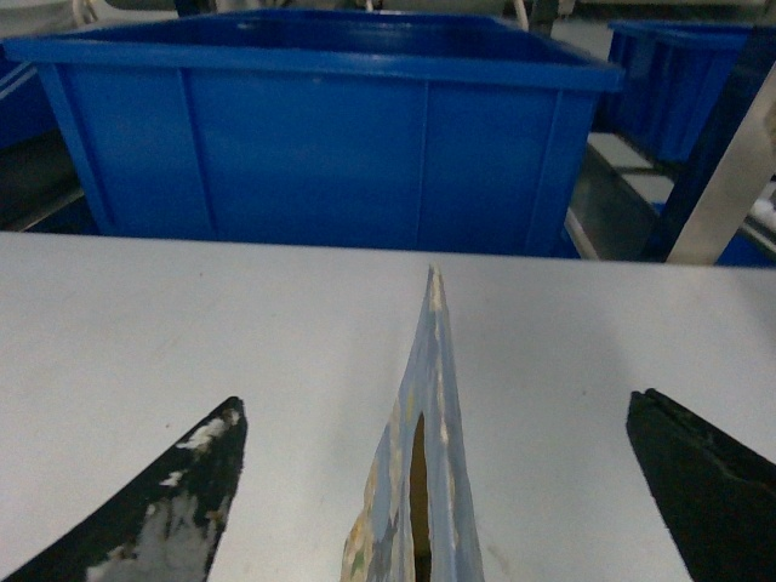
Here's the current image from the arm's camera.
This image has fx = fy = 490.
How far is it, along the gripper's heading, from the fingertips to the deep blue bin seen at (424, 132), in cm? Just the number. 31.9
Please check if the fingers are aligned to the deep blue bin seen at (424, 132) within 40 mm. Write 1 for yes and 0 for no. 1
